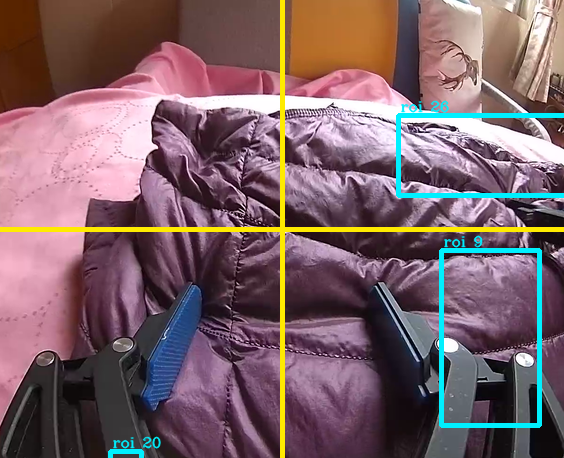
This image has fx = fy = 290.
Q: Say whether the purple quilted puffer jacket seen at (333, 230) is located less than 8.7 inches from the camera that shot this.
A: Yes.
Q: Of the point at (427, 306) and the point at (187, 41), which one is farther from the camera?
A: The point at (187, 41).
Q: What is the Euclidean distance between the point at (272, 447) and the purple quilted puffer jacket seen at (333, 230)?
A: Around 3.9 inches.
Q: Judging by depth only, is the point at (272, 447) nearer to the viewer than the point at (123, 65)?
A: Yes.
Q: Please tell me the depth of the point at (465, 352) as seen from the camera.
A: Around 2.6 inches.
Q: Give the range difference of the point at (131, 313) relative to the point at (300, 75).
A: Around -29.5 inches.
